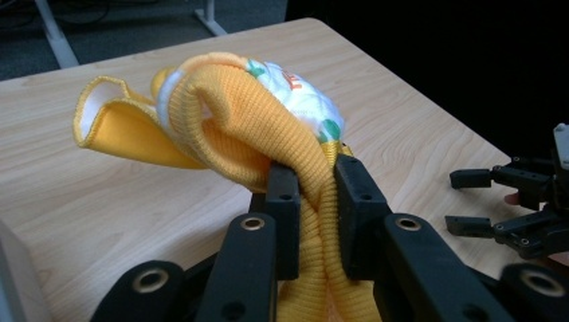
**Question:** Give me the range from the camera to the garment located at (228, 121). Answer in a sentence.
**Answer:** The depth at the garment located at (228, 121) is 0.092 meters.

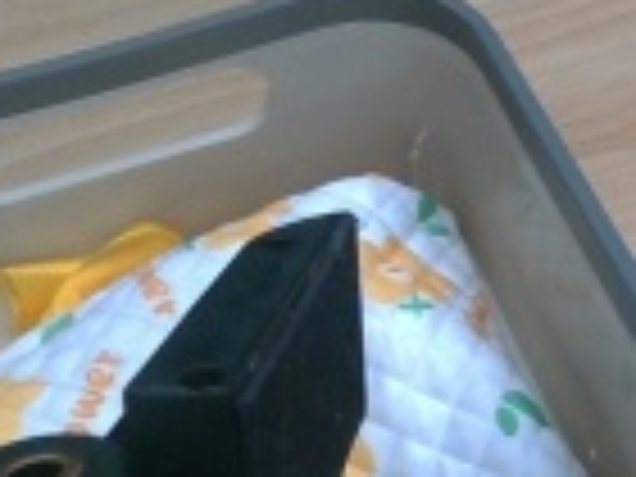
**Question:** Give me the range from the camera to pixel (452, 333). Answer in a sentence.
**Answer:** The depth at pixel (452, 333) is 0.238 meters.

